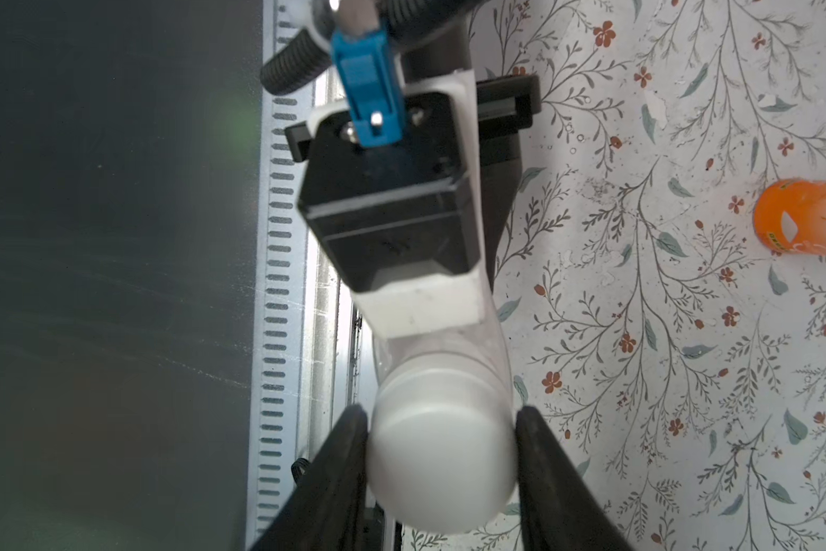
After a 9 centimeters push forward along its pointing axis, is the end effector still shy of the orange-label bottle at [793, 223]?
Yes.

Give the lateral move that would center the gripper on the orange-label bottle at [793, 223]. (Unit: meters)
Right by 0.272 meters.

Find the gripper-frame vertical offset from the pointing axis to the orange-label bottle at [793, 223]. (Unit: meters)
Down by 0.033 meters.

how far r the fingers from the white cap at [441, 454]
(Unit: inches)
Roughly 0.5 inches.

